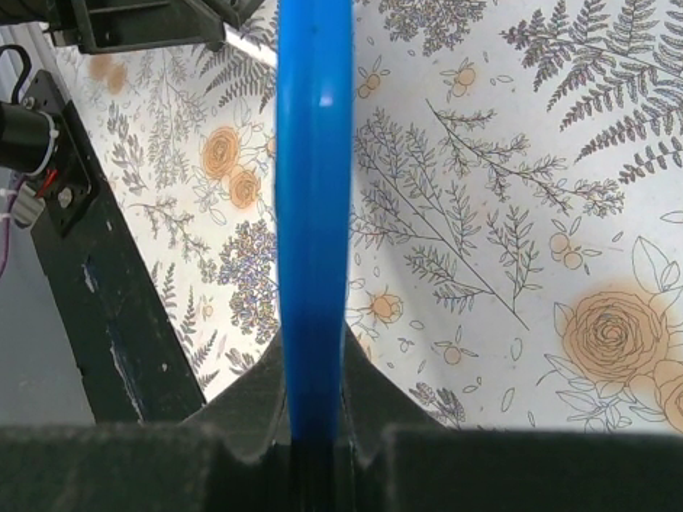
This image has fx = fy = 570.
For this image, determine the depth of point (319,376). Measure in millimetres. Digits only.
75
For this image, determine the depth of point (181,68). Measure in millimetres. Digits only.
461
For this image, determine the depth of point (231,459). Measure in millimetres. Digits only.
41
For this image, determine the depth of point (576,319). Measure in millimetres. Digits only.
262
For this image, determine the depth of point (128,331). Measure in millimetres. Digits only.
457
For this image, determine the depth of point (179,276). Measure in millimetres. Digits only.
429
